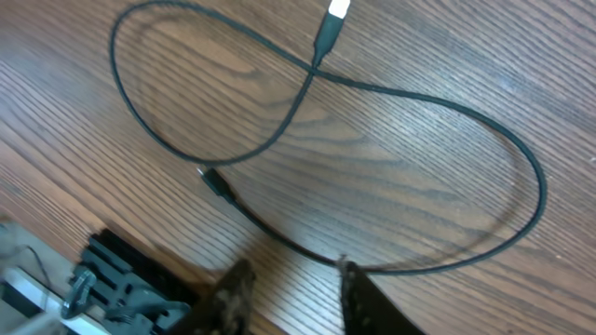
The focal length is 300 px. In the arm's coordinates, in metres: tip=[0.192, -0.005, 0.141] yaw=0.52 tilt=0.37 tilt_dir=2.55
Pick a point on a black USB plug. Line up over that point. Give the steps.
Black USB plug: at (331, 23)
Going straight down, the gripper lands at: (330, 187)
Offset right in the image ≈ -0.002 m
Offset up in the image ≈ 0.124 m
Image right, in the arm's axes = (cos(yaw), sin(yaw)) = (cos(0.52), sin(0.52)) = (0.868, 0.497)
Image up, in the arm's axes = (-sin(yaw), cos(yaw)) = (-0.497, 0.868)
Move = offset right * image right + offset up * image up = -0.002 * (0.868, 0.497) + 0.124 * (-0.497, 0.868) = (-0.063, 0.107) m
Target = tip + move = (0.192, -0.005) + (-0.063, 0.107) = (0.129, 0.102) m
Distance to move = sqrt((-0.063)^2 + 0.107^2) = 0.124 m
Lined up before the move (within 0.02 m)? 0.124 >= 0.02, so no
